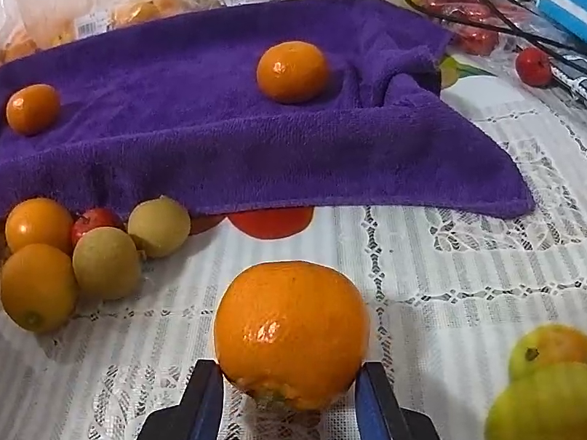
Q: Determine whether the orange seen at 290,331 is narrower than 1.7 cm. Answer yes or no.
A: no
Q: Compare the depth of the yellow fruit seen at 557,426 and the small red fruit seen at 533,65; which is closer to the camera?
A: yellow fruit
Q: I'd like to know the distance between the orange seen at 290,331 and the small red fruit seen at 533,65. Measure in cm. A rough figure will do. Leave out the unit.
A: 26
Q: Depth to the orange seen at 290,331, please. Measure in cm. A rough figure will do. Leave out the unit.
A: 10
